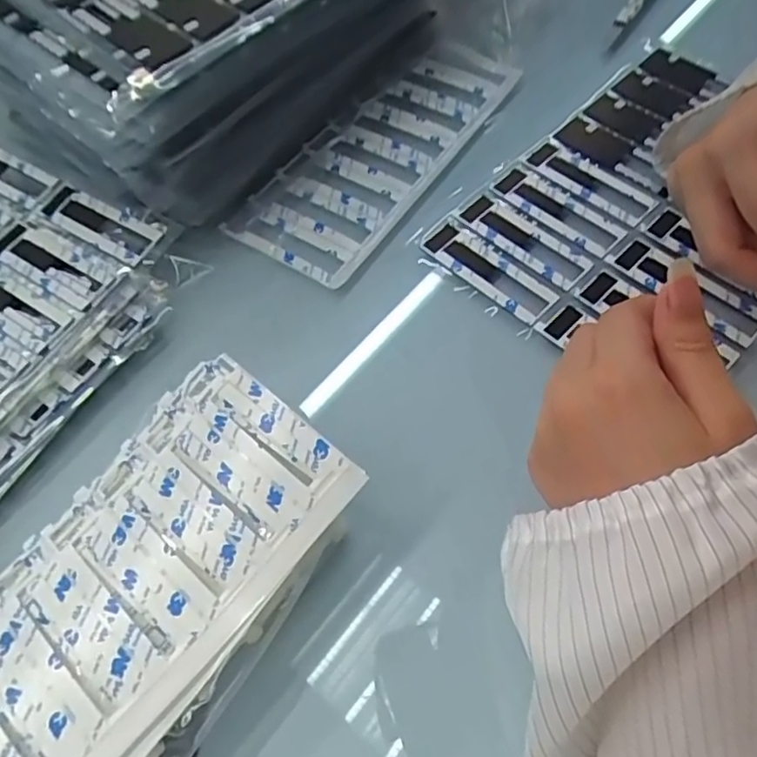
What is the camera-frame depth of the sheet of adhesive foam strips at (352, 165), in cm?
42.9
